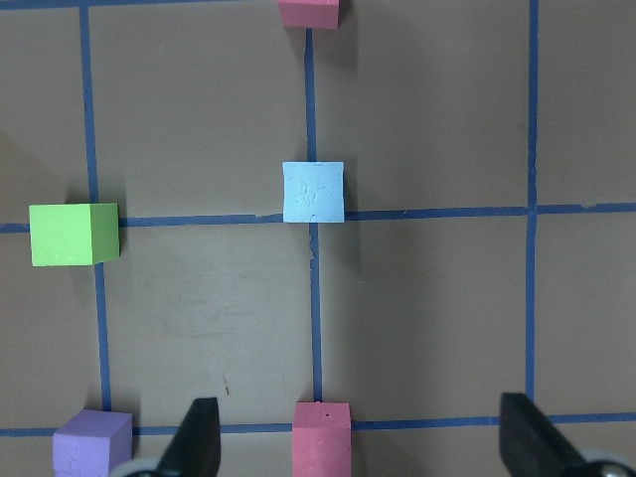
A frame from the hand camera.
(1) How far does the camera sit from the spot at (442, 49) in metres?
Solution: Approx. 0.495 m.
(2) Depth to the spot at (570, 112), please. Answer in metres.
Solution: Approx. 0.499 m.
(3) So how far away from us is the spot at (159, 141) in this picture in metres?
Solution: Approx. 0.504 m.
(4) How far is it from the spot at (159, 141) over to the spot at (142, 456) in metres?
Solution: Approx. 0.359 m.
